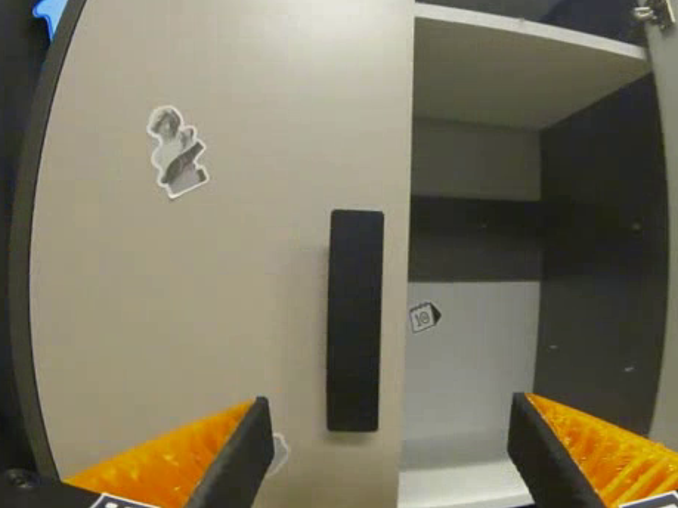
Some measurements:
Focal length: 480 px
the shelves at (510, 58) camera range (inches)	12.8
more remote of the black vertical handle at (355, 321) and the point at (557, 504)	black vertical handle at (355, 321)
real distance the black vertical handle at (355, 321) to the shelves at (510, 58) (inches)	10.3
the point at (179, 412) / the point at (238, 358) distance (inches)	2.3
